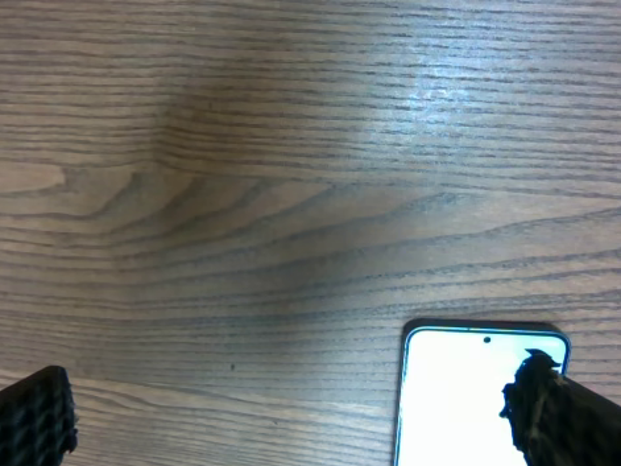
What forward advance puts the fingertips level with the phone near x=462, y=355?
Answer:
9.4cm
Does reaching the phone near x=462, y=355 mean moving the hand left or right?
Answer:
right
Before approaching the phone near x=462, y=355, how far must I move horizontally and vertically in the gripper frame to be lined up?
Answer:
9.1cm to the right, then 7.3cm down
